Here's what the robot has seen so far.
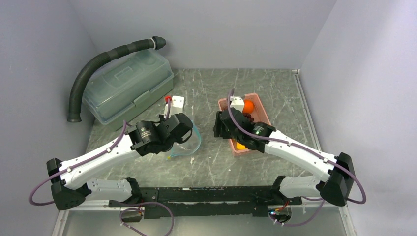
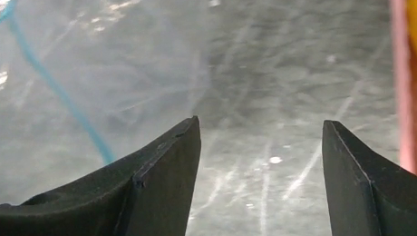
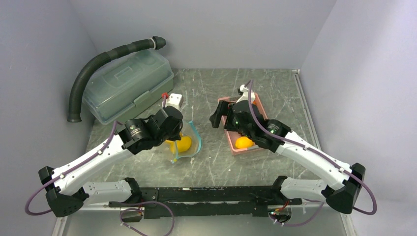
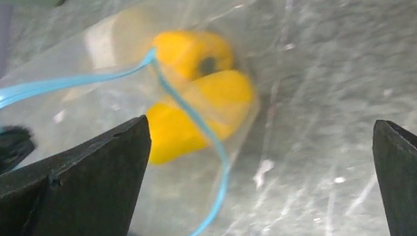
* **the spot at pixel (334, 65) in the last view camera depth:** 0.369 m
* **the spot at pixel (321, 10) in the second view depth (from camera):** 0.294 m
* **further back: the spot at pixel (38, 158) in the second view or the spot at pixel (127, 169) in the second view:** the spot at pixel (38, 158) in the second view
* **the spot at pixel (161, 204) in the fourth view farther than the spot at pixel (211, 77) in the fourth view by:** 0.119 m
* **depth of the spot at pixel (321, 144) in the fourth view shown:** 0.378 m
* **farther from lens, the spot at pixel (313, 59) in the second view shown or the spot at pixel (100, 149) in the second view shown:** the spot at pixel (100, 149) in the second view shown
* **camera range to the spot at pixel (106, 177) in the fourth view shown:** 0.122 m
